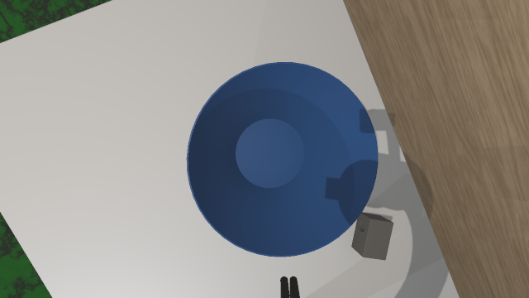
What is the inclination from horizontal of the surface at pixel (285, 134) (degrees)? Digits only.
0
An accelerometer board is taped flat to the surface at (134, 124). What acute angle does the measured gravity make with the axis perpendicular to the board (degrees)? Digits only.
0
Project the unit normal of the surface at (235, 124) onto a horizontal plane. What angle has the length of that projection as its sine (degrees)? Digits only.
63
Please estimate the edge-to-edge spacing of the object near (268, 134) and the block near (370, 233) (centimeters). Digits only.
11.5
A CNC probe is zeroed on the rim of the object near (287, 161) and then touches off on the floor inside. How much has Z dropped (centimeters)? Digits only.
13.4
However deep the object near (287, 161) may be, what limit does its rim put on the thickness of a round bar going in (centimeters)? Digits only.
25.5
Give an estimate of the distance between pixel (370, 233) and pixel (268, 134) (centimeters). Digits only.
25.8
